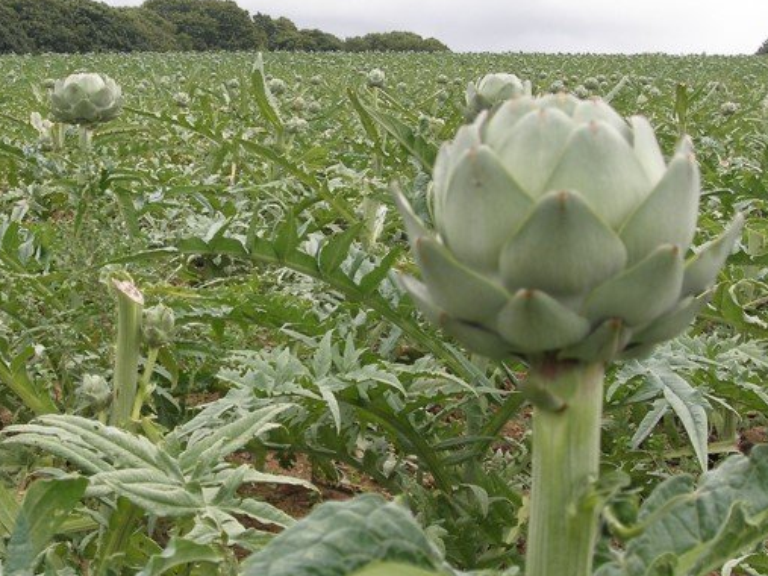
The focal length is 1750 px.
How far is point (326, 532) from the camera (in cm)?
72.5
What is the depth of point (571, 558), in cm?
74.9
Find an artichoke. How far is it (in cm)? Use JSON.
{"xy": [561, 234], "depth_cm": 72.9}
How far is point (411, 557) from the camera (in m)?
0.731
